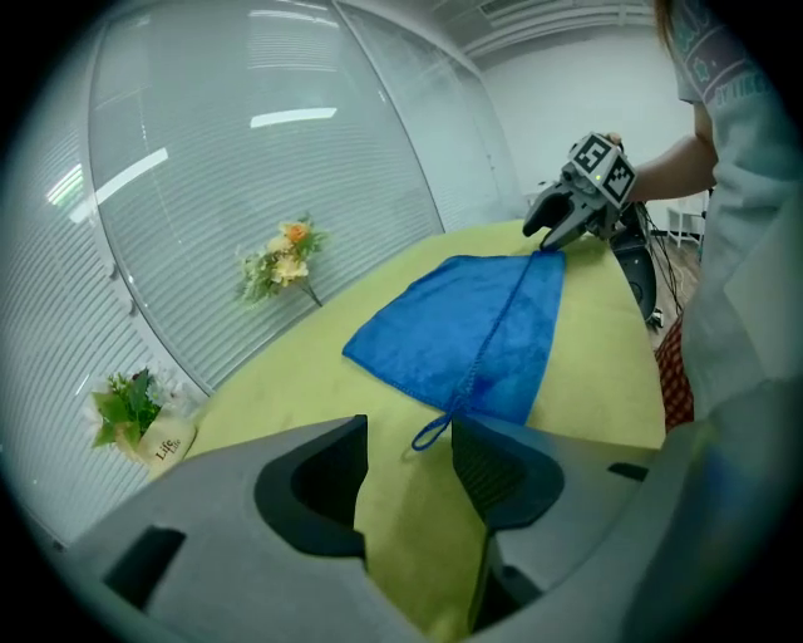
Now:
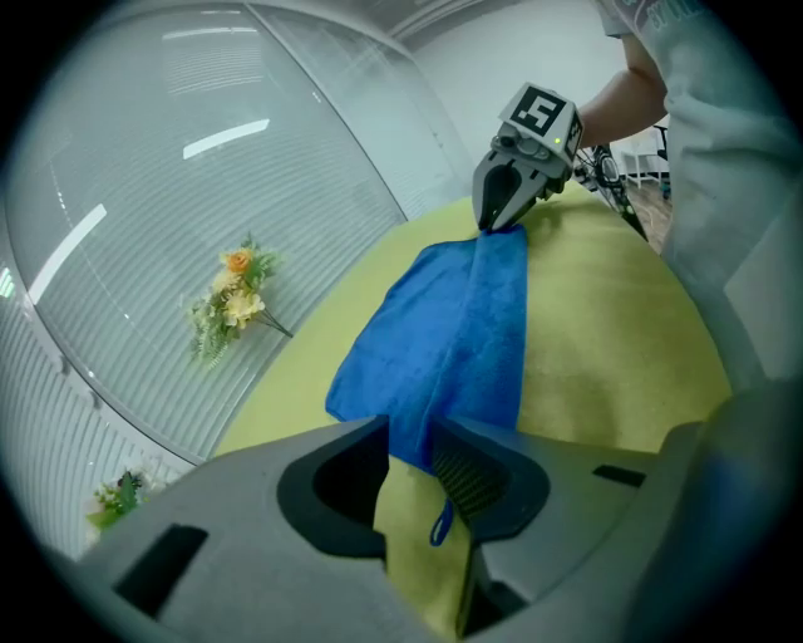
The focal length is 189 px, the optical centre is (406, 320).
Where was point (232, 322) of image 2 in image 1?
[277, 279]
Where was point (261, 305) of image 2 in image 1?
[305, 272]
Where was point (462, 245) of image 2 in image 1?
[480, 261]
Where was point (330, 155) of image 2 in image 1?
[389, 159]
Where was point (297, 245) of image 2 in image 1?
[344, 231]
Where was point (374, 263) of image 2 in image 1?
[406, 262]
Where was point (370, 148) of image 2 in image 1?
[425, 159]
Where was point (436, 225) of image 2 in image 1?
[466, 241]
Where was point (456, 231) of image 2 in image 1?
[480, 250]
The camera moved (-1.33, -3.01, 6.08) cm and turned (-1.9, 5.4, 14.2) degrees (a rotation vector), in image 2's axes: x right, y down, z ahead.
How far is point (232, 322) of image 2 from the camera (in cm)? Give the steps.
Same point in image 1: (277, 279)
Lens distortion: too large to triangulate
Estimated depth ≈ 28.0 cm
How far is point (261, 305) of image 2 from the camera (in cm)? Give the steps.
Same point in image 1: (305, 272)
Lens distortion: too large to triangulate
Estimated depth ≈ 30.3 cm
